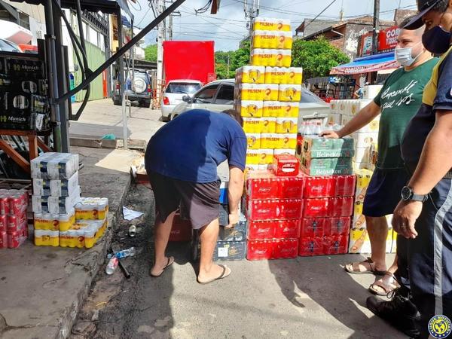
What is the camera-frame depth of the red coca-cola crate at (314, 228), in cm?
348.0
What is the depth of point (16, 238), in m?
2.85
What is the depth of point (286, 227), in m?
3.43
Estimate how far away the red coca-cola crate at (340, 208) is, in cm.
347.1
